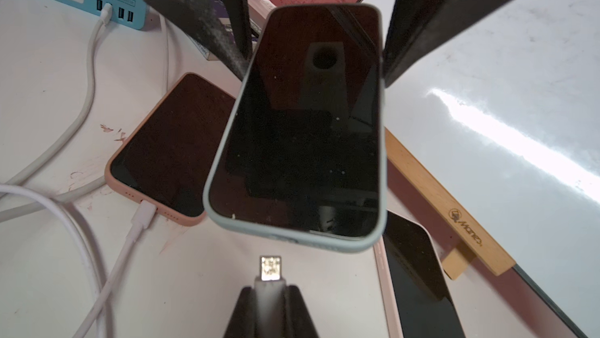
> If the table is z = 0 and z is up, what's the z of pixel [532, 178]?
10.4 cm
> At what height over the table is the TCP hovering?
8.2 cm
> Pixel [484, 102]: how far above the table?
12.4 cm
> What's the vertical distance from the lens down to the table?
17.5 cm
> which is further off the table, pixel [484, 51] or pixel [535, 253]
Pixel [484, 51]
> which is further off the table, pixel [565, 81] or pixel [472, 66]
Pixel [565, 81]
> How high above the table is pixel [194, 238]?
0.0 cm
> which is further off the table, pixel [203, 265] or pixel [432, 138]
Pixel [432, 138]
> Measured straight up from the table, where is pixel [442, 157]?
6.8 cm
